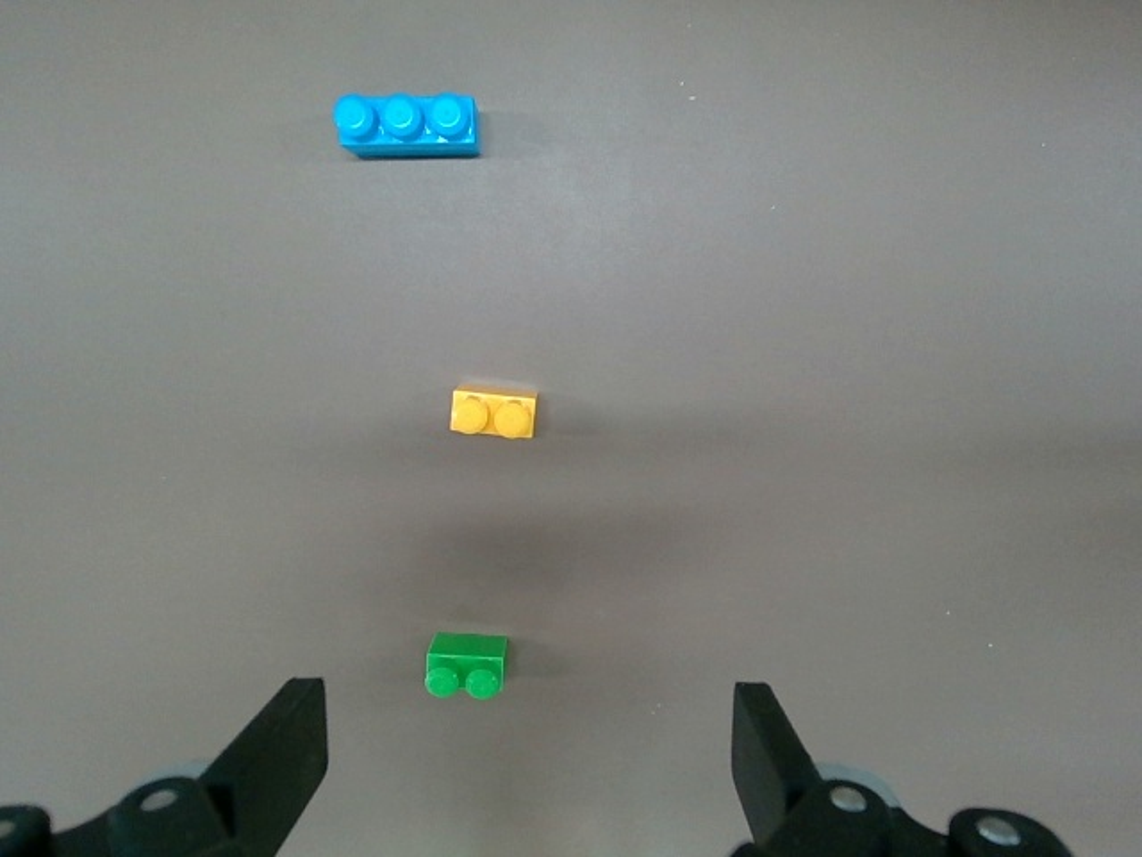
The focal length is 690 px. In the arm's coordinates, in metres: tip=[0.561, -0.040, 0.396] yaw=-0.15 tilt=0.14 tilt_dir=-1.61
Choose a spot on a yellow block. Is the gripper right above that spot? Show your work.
Yellow block: at (496, 411)
Spot straight below the gripper: (555, 400)
Gap right in the image ≈ -0.043 m
Gap up in the image ≈ 0.000 m
Image right, in the arm's axes = (cos(yaw), sin(yaw)) = (cos(-0.15), sin(-0.15)) = (0.989, -0.149)
Image up, in the arm's axes = (-sin(yaw), cos(yaw)) = (0.149, 0.989)
Move = gap right × image right + gap up × image up = -0.043 × (0.989, -0.149) + 0.000 × (0.149, 0.989) = (-0.043, 0.006) m
New position = tip + move = (0.561, -0.040) + (-0.043, 0.006) = (0.518, -0.034) m
Length of the move = √((-0.043)² + 0.006²) = 0.043 m
Lined up (within 0.02 m)? 0.043 ≥ 0.02, so no
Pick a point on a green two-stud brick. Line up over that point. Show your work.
Green two-stud brick: at (470, 661)
Spot straight below the gripper: (555, 400)
Gap right in the image ≈ -0.075 m
Gap up in the image ≈ -0.207 m
Image right, in the arm's axes = (cos(yaw), sin(yaw)) = (cos(-0.15), sin(-0.15)) = (0.989, -0.149)
Image up, in the arm's axes = (-sin(yaw), cos(yaw)) = (0.149, 0.989)
Move = gap right × image right + gap up × image up = -0.075 × (0.989, -0.149) + (-0.207) × (0.149, 0.989) = (-0.105, -0.194) m
New position = tip + move = (0.561, -0.040) + (-0.105, -0.194) = (0.456, -0.234) m
Length of the move = √((-0.105)² + (-0.194)²) = 0.221 m
Already lined up (within 0.02 m)? 0.221 ≥ 0.02, so no
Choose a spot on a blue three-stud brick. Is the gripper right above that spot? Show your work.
Blue three-stud brick: at (379, 125)
Spot straight below the gripper: (555, 400)
Gap right in the image ≈ -0.115 m
Gap up in the image ≈ 0.201 m
Image right, in the arm's axes = (cos(yaw), sin(yaw)) = (cos(-0.15), sin(-0.15)) = (0.989, -0.149)
Image up, in the arm's axes = (-sin(yaw), cos(yaw)) = (0.149, 0.989)
Move = gap right × image right + gap up × image up = -0.115 × (0.989, -0.149) + 0.201 × (0.149, 0.989) = (-0.084, 0.216) m
New position = tip + move = (0.561, -0.040) + (-0.084, 0.216) = (0.477, 0.176) m
Length of the move = √((-0.084)² + 0.216²) = 0.232 m
Lined up (within 0.02 m)? 0.232 ≥ 0.02, so no
